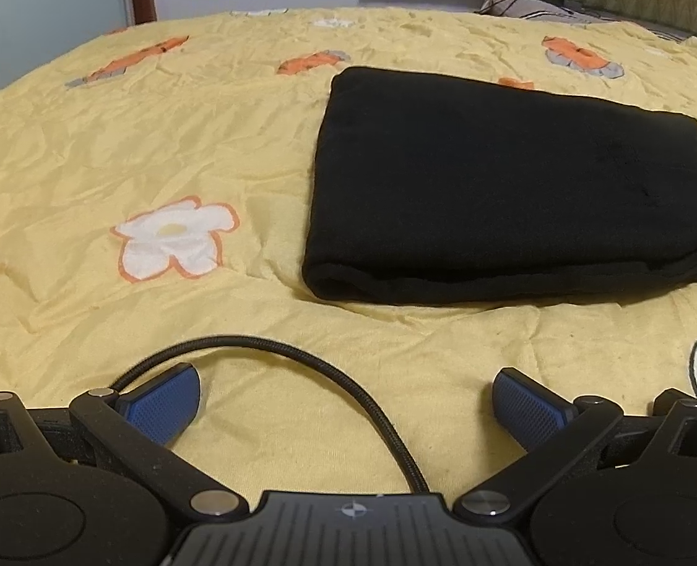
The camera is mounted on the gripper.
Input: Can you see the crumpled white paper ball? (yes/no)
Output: no
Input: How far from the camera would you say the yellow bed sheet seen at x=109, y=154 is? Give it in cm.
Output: 28.7 centimeters
